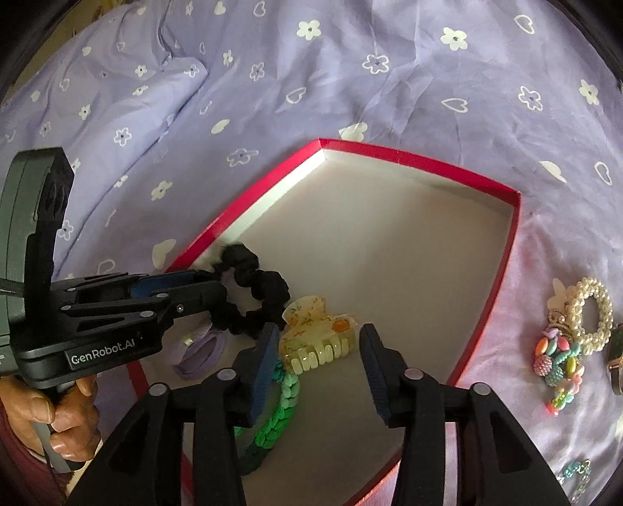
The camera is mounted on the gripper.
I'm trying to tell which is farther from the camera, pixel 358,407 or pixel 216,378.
pixel 358,407
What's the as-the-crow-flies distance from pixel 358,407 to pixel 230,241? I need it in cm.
17.3cm
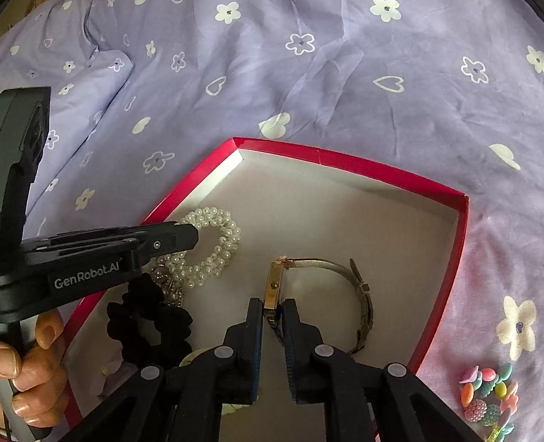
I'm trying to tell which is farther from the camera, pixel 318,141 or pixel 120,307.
pixel 318,141
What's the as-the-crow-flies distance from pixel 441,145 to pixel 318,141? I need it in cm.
11.3cm
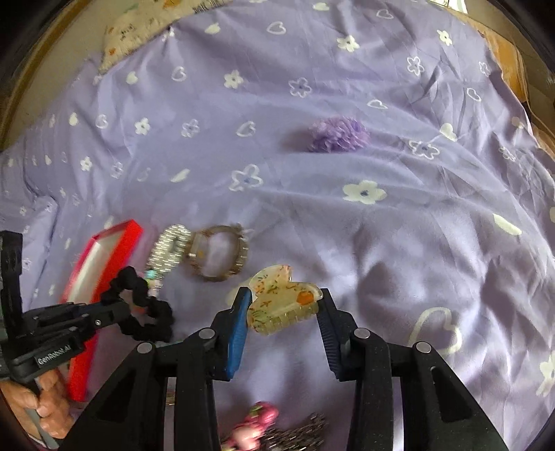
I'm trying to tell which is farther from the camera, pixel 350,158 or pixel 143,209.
pixel 143,209
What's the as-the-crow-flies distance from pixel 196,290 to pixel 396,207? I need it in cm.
19.1cm
